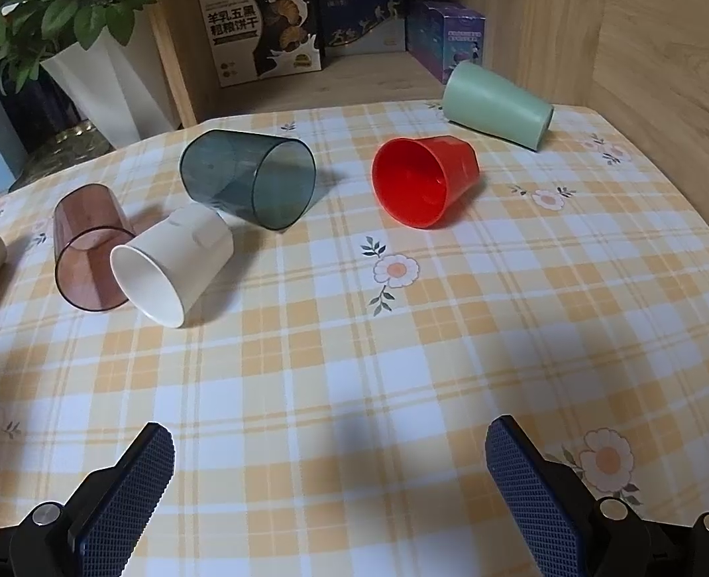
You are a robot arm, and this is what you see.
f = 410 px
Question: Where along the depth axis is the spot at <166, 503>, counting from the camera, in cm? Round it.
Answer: Roughly 18 centimeters.

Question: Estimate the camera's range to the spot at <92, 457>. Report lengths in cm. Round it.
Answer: Roughly 20 centimeters.

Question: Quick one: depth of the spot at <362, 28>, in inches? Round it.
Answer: Roughly 25 inches.

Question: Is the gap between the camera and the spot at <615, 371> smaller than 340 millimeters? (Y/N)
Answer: Y.

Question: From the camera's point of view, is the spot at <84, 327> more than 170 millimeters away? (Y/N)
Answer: Y.

